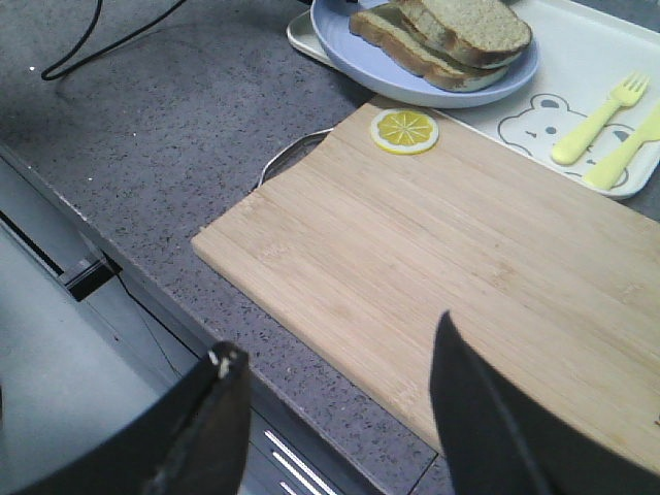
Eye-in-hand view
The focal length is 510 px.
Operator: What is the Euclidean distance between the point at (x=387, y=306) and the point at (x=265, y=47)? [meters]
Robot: 0.340 meters.
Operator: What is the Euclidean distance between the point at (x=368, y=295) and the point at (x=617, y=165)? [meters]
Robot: 0.251 meters.
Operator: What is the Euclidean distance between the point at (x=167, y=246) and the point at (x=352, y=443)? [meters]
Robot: 0.195 meters.
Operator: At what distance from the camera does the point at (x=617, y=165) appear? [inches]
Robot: 16.8 inches.
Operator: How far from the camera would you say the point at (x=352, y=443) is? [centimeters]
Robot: 29.8 centimeters.
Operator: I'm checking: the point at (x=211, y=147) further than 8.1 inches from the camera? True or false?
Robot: True.
